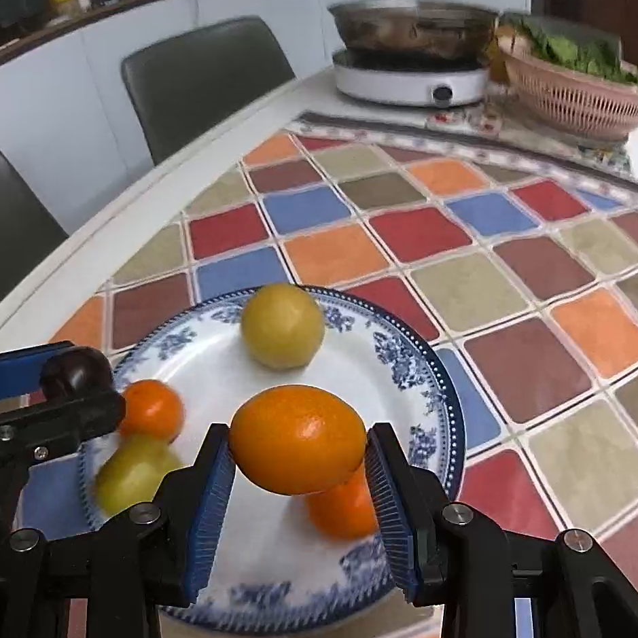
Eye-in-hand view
the yellow fruit width estimate	1.9 inches
straight-line distance the yellow fruit seen at (282, 327) to the plate seen at (420, 371)	3.2 inches
